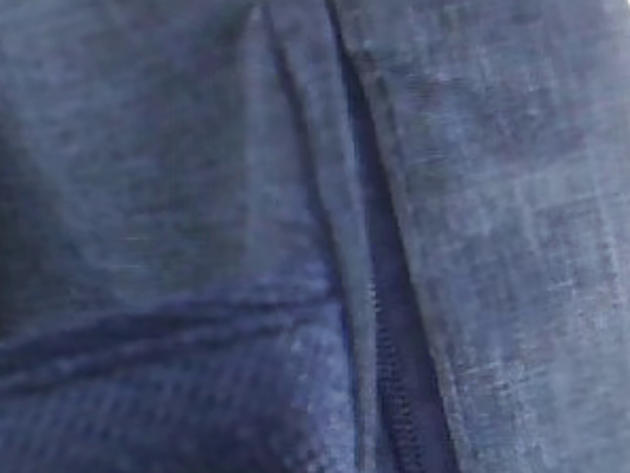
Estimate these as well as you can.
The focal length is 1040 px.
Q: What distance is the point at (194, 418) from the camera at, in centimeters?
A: 10.2
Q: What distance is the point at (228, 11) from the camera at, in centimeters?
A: 11.6
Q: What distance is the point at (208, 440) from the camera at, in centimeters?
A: 10.2
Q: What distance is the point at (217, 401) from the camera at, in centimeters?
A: 10.3
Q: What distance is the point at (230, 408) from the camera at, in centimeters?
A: 10.3
